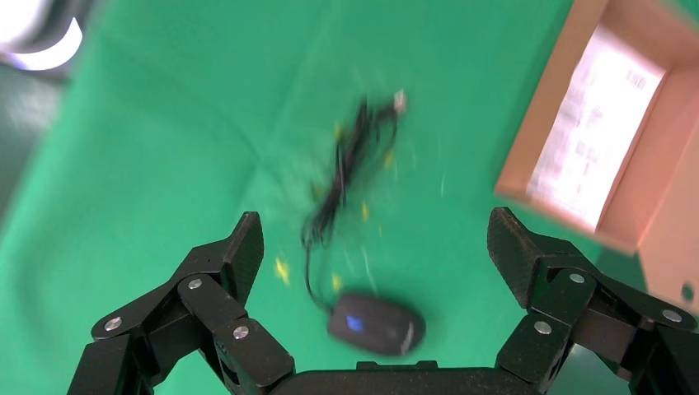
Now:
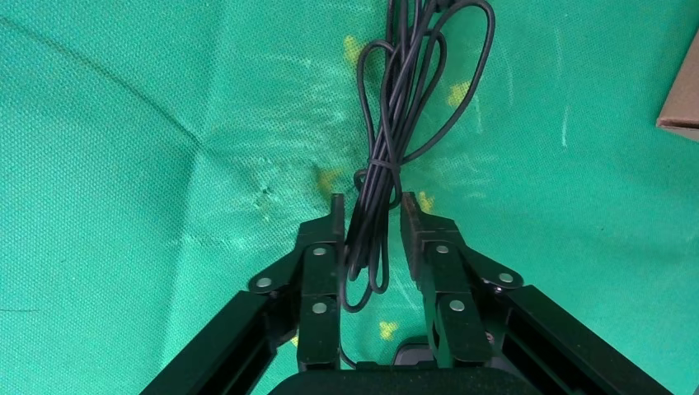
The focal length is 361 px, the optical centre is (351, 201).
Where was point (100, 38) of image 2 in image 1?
[232, 108]
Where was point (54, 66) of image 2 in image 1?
[210, 116]
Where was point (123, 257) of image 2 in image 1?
[210, 207]
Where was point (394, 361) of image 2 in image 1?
[336, 300]
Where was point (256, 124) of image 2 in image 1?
[288, 155]
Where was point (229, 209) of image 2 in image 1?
[266, 194]
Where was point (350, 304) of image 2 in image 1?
[317, 259]
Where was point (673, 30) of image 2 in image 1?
[499, 146]
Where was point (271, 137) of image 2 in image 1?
[293, 163]
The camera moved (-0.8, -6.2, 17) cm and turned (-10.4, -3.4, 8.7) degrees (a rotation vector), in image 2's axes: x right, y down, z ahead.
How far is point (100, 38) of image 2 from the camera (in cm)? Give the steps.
Match in image 1: (232, 108)
Lens distortion: small
Corrected for the turn = (232, 108) rotated by (10.4, 3.4, -8.7) degrees = (231, 56)
Parallax in x = 231 - 100 = 131 px
Pixels from centre = 231 - 351 = -120 px
Depth = (focal length × move right - pixels from centre × move ahead) / parallax = (361 × (-0.8) - (-120) × 17) / 131 = (-288.8 - (-2040)) / 131 = 1751.2 / 131 = 13.4 cm
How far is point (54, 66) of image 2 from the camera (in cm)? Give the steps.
Match in image 1: (210, 116)
Lens distortion: small
Corrected for the turn = (210, 116) rotated by (10.4, 3.4, -8.7) degrees = (211, 68)
Parallax in x = 211 - 54 = 157 px
Pixels from centre = 211 - 351 = -140 px
Depth = (focal length × move right - pixels from centre × move ahead) / parallax = (361 × (-0.8) - (-140) × 17) / 157 = (-288.8 - (-2380)) / 157 = 2091.2 / 157 = 13.3 cm
